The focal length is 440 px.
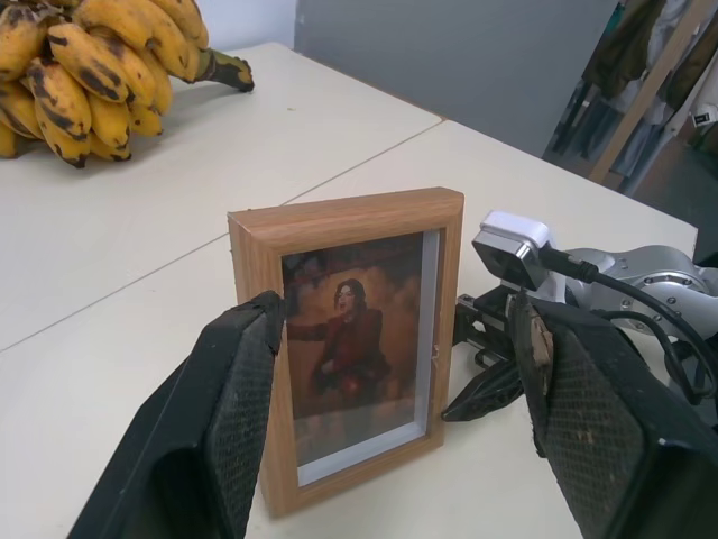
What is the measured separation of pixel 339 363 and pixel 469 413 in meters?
0.100

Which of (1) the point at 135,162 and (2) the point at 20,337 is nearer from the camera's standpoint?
(2) the point at 20,337

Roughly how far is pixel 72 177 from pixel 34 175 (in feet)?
0.104

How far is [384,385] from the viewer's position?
237 millimetres

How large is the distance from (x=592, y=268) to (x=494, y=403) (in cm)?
9.7

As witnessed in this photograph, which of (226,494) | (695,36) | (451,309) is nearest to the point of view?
(226,494)

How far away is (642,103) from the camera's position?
1102 millimetres

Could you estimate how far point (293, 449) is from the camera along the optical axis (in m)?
0.211

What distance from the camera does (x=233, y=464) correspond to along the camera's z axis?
6.8cm

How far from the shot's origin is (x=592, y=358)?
2.72 inches

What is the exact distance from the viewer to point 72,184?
41.6 centimetres

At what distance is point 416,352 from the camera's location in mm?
241

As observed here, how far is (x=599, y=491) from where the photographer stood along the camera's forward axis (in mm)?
67

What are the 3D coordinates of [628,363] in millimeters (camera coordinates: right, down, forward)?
(42, 14, 67)

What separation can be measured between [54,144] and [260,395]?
17.56 inches

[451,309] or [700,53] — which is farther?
[700,53]

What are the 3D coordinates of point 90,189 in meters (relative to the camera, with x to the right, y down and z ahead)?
(-0.251, -0.079, 0.415)

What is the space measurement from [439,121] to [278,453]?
0.615 meters

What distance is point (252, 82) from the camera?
0.651 metres

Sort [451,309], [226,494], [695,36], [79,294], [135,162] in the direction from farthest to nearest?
[695,36]
[135,162]
[79,294]
[451,309]
[226,494]

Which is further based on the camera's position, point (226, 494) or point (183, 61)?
point (183, 61)

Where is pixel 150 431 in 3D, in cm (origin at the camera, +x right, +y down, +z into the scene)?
(-2.9, 2.2, 6.2)

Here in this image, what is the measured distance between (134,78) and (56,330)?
0.251m
